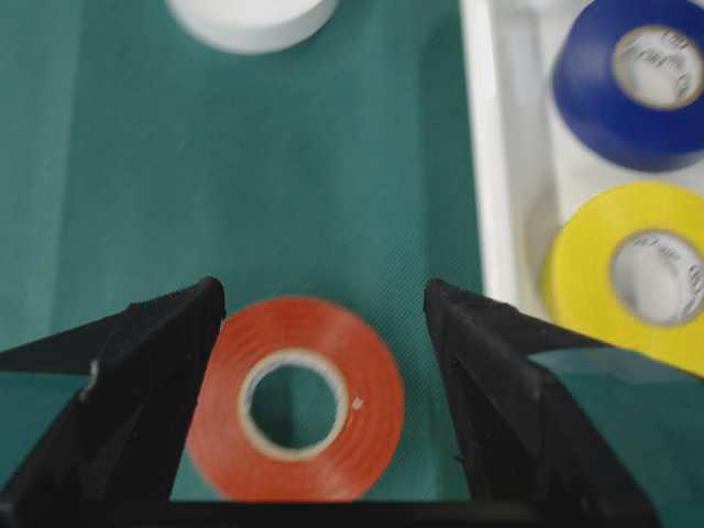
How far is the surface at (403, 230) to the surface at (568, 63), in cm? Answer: Approximately 9.1 centimetres.
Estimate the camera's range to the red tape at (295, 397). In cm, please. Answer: Maybe 25.8 centimetres.
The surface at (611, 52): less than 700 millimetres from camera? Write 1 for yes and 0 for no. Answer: 1
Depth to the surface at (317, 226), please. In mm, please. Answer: Looks like 276 millimetres.
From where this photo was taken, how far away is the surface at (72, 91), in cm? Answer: Roughly 28.6 centimetres from the viewpoint.
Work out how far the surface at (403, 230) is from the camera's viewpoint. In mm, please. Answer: Roughly 277 millimetres from the viewpoint.
